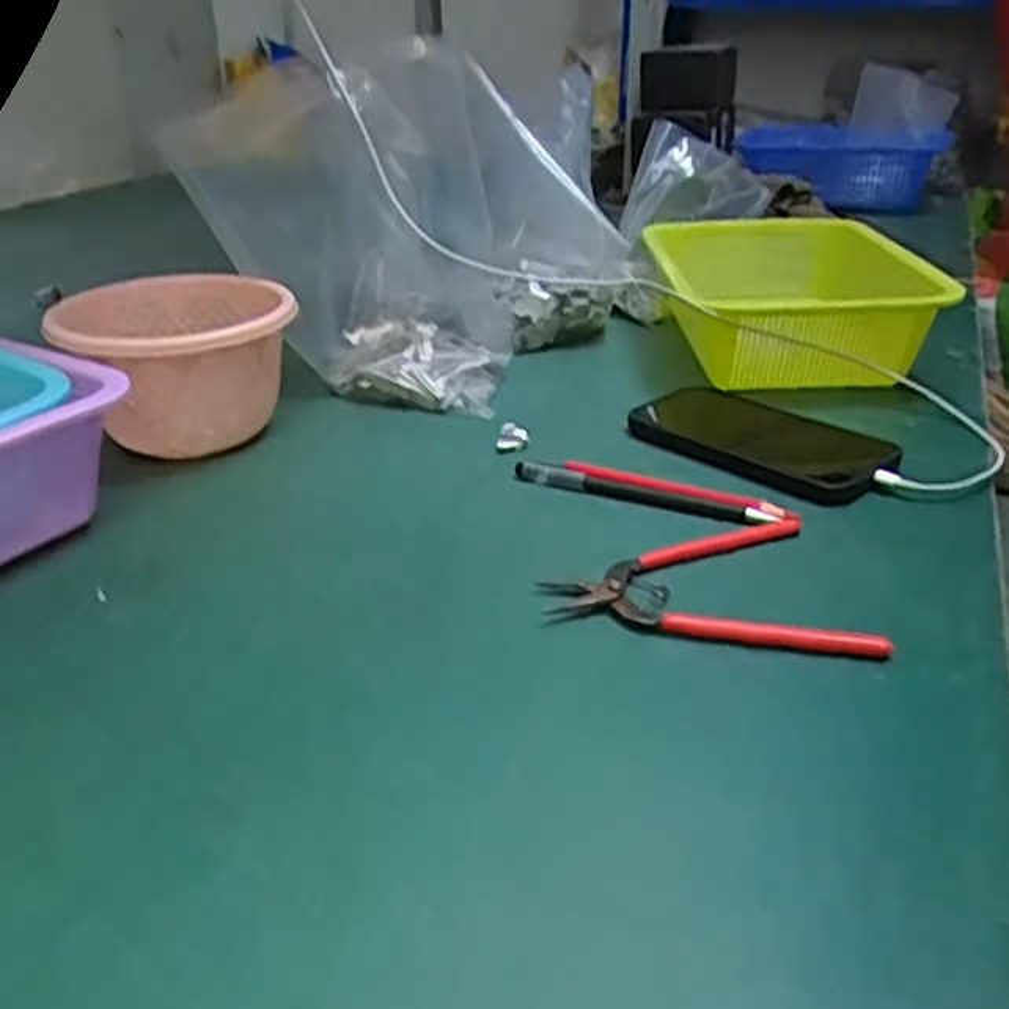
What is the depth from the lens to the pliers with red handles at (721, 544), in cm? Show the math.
Opposite edges: (548, 611), (894, 651)
True size across the view ≈ 17.2 cm
Size in the image = √((894 − 548)² + (651 − 611)²) = 348 px
Focal length ≈ 940 px
Distance = focal length × true size / size in the image = 940 × 17.2 / 348 = 46.5 cm
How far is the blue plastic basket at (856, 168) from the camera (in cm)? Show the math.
Opposite edges: (735, 138), (948, 148)
True size across the view ≈ 26.4 cm
Size in the image = √((948 − 735)² + (148 − 138)²) = 213 px
Distance = focal length × true size / size in the image = 940 × 26.4 / 213 = 116.5 cm
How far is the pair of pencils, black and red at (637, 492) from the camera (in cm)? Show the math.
Opposite edges: (516, 464), (796, 518)
True size across the view ≈ 16.3 cm
Size in the image = √((796 − 516)² + (518 − 464)²) = 285 px
Distance = focal length × true size / size in the image = 940 × 16.3 / 285 = 53.8 cm
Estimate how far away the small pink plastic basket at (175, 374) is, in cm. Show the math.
Opposite edges: (42, 318), (295, 318)
True size across the view ≈ 16.5 cm
Size in the image = 295 − 42 = 253 px
Distance = focal length × true size / size in the image = 940 × 16.5 / 253 = 61.3 cm
